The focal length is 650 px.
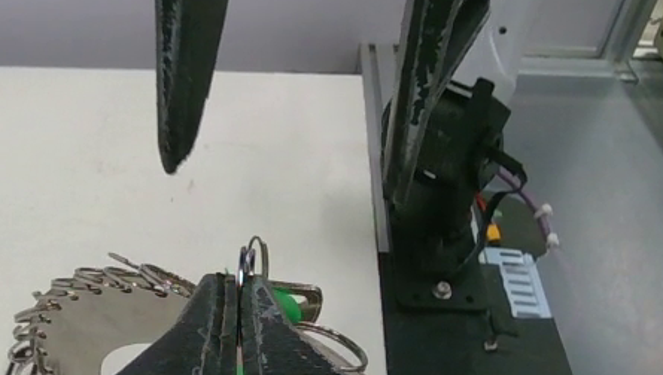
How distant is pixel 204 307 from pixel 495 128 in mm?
384

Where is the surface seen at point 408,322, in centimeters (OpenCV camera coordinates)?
(5.7, 10.2, 49.6)

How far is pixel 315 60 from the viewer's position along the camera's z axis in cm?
82.8

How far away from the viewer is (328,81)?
74.4 cm

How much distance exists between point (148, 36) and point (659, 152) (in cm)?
58.3

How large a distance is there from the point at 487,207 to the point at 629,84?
332mm

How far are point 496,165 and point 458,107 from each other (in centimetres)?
6.6

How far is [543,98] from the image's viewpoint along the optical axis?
74.2 centimetres

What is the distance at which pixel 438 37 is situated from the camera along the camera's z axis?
0.14 meters

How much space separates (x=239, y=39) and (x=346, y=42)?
0.13 m

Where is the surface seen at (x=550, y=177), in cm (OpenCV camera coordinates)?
(20.3, -0.8, 64.2)

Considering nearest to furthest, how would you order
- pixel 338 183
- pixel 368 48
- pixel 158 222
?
pixel 158 222 → pixel 338 183 → pixel 368 48

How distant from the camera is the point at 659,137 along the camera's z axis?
70.2 cm

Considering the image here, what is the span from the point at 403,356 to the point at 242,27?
1.591 ft

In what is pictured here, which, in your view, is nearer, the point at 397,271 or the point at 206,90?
the point at 206,90

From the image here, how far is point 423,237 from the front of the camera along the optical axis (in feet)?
1.78

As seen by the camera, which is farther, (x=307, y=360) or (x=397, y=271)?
(x=397, y=271)

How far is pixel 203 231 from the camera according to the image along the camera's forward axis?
548mm

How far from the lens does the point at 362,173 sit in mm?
626

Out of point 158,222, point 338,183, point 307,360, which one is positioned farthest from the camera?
point 338,183

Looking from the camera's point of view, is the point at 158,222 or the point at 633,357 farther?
the point at 158,222

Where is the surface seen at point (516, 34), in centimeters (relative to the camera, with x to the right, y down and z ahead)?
(12.2, -10.2, 45.8)

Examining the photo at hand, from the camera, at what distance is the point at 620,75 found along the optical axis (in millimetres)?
790
